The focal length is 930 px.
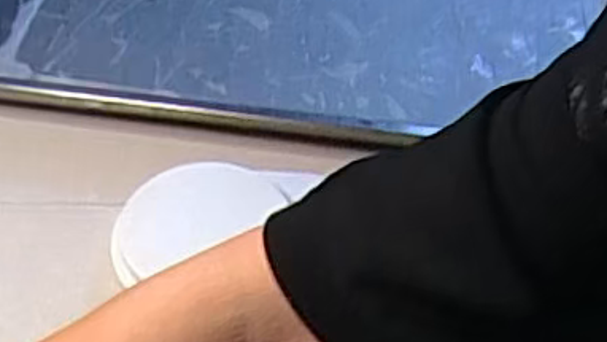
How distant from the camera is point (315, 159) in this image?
0.753 metres

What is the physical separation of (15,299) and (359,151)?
0.936 ft

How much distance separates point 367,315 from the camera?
0.285 metres

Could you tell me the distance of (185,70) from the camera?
0.828 meters

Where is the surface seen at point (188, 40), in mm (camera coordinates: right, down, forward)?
(-107, -121, 854)

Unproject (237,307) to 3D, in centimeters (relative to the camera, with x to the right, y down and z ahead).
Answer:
(-2.2, 4.5, 31.3)

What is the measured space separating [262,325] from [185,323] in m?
0.027

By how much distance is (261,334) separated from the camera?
1.020ft

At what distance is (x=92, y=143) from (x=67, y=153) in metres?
0.022

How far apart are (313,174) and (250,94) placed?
13.3 centimetres

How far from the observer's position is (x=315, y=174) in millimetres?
724

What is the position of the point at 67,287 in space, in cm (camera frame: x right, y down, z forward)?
(-16.8, 8.2, 65.9)

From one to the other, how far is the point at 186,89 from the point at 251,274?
508mm

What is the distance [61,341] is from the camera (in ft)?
1.077

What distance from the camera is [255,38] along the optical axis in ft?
2.858

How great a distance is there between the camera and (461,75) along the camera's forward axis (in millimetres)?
841

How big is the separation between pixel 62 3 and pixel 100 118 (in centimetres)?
17.2

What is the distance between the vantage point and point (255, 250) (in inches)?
12.79
